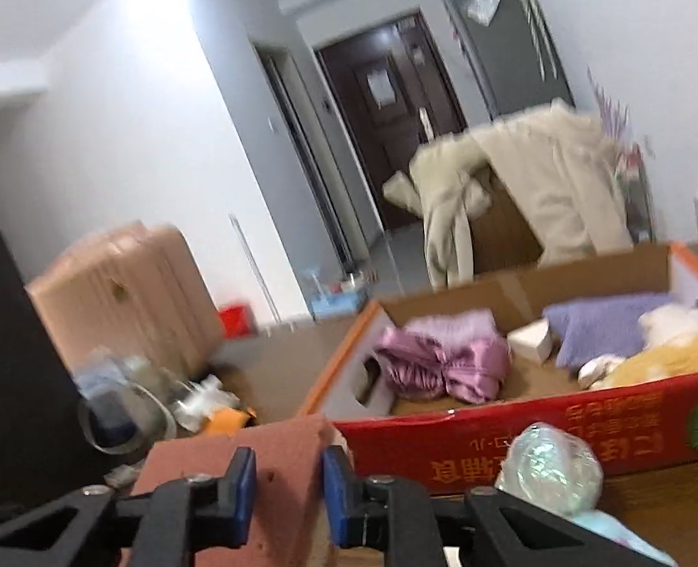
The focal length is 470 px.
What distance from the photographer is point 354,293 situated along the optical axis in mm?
3067

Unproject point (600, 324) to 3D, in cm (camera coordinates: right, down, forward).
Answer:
(21.8, 2.8, 36.8)

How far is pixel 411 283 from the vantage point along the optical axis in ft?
10.588

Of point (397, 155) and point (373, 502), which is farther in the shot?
point (397, 155)

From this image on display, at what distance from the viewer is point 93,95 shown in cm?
282.3

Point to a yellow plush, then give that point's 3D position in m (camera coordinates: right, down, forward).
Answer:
[663,359], at (0.209, 0.041, 0.259)

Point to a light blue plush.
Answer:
(618,538)

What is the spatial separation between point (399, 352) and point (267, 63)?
380.3 cm

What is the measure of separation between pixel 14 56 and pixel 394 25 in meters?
3.398

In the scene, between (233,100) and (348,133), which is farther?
(348,133)

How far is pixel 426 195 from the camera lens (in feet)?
3.758

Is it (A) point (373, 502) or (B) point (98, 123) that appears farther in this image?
(B) point (98, 123)

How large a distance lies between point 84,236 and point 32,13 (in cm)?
180.0

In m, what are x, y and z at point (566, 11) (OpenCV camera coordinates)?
(1.118, -1.384, 1.906)

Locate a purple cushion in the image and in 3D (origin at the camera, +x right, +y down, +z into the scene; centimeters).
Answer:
(599, 328), at (21.6, 3.1, 36.4)

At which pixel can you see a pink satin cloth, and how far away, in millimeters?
[446, 359], 414 millimeters

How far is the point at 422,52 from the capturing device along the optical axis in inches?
167.37

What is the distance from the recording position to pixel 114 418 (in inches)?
21.27

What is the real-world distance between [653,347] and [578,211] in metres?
0.781

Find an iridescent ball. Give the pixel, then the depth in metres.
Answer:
[548, 461], 0.218 metres

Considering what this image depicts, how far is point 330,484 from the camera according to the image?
108 millimetres

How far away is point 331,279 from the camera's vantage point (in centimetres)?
349.2
